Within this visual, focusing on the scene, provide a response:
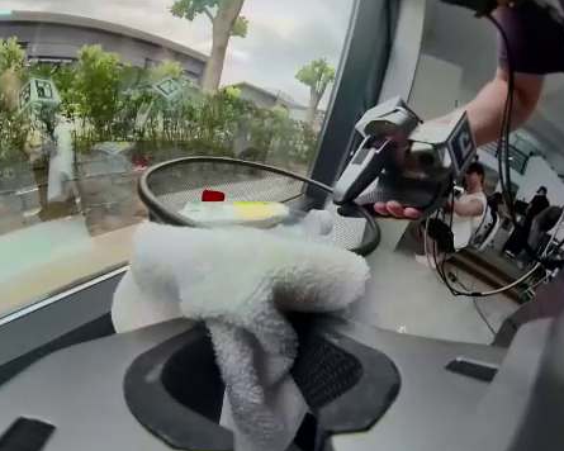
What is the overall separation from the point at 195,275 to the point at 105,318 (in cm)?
25.1

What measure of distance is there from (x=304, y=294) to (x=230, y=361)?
0.05m

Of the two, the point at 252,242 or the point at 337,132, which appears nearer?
the point at 252,242

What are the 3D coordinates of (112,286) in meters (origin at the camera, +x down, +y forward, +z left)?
(0.098, 0.219, 0.257)

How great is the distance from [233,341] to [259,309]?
0.068 ft

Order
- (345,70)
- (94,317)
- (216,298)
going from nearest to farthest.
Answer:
(216,298) < (94,317) < (345,70)

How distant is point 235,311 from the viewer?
75 millimetres

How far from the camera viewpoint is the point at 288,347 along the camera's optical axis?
0.292 ft

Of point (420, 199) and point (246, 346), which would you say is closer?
point (246, 346)

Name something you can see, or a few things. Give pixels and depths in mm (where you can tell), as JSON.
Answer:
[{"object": "cloth", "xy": [240, 284], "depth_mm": 78}, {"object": "bin", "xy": [159, 179]}]

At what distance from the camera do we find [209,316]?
76mm

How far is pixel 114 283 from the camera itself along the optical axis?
8.89 inches

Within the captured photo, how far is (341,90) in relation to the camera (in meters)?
0.74

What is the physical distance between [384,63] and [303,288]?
187.3 cm

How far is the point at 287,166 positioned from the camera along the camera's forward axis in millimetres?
739

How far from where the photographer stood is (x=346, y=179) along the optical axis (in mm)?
222

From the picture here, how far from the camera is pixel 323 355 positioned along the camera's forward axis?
0.08m

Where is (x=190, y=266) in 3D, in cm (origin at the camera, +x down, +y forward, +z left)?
(1.9, 7.9, 4.1)
